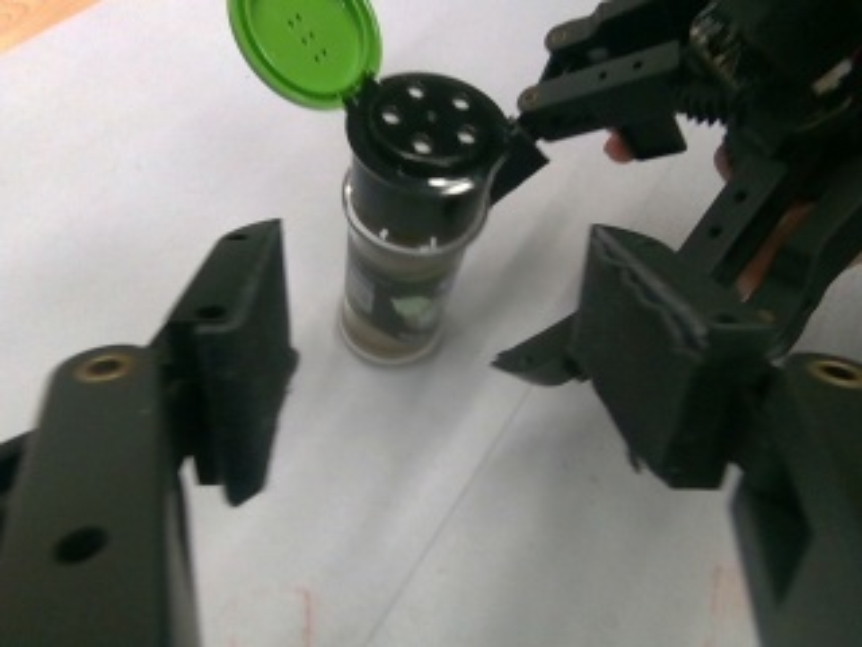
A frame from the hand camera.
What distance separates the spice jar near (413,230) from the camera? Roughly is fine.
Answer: Somewhere near 15 centimetres.
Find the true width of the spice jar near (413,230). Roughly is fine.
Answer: I'd estimate 4 centimetres.
